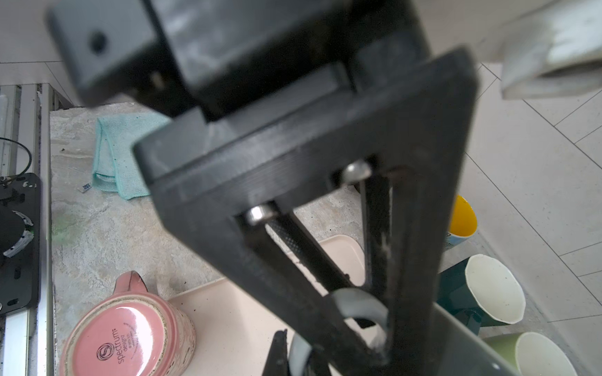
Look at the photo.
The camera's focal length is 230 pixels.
Question: is the spot at (510, 308) nearer to camera compared to the spot at (35, 104)
Answer: Yep

Question: From the camera's point of view, how much farther is the spot at (130, 309) than the spot at (198, 232)? Report lengths in millimetres. Leave out the unit.
Answer: 146

Question: The spot at (467, 308) — depth? Report lengths in millimetres. Leave out the unit.
Answer: 301

Question: Please determine how far apart the spot at (466, 226) and the spot at (130, 309) are. Report lengths in millimetres. Leave out the unit.
Answer: 444

Question: So how far away from us is the spot at (73, 177) in this picture? Report lengths in millimetres. Leave out the unit.
Answer: 378

Question: Tell me the distance from the viewpoint to the spot at (466, 226). Report lengths in millimetres. Leave out the unit.
Answer: 364

